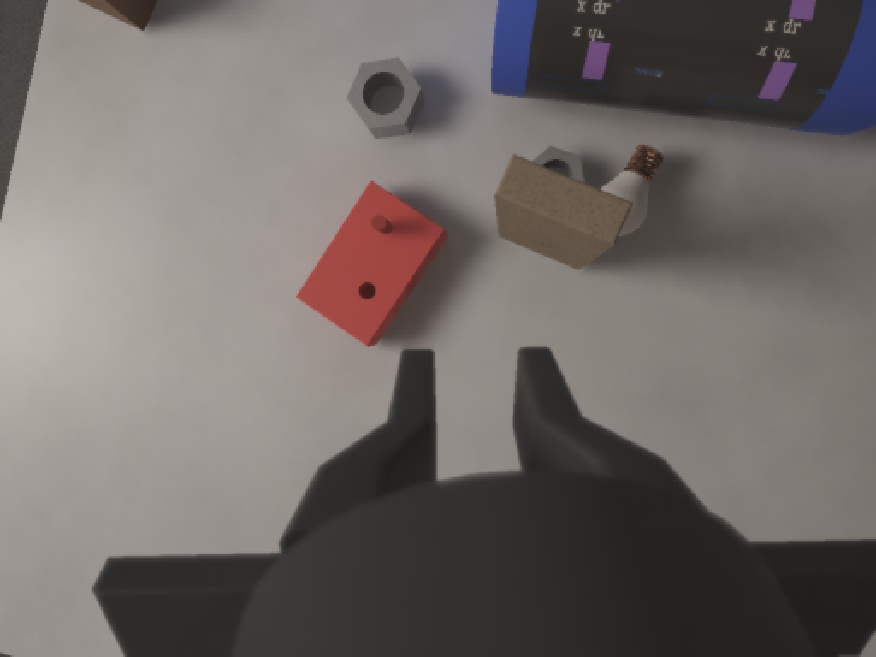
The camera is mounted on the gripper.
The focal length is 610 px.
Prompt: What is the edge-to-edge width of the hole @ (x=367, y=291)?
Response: 8 mm

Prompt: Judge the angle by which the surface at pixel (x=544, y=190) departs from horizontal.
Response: 0 deg

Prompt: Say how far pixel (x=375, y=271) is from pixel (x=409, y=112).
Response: 79 mm

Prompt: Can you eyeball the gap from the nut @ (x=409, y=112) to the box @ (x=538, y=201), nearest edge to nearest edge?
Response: 64 mm

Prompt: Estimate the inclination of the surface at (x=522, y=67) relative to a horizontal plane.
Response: 62 deg

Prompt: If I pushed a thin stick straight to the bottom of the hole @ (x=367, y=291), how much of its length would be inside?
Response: 12 mm

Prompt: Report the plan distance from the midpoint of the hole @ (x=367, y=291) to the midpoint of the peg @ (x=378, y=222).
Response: 32 mm

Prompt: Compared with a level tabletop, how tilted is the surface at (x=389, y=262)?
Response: 0 deg

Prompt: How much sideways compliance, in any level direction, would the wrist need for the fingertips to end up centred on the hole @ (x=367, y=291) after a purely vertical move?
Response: 67 mm

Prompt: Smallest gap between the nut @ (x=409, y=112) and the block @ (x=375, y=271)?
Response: 26 mm

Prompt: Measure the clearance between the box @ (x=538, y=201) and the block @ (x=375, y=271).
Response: 25 mm

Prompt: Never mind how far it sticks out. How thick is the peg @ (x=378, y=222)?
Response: 7 mm

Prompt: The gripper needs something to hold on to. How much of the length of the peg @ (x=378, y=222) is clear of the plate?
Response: 16 mm

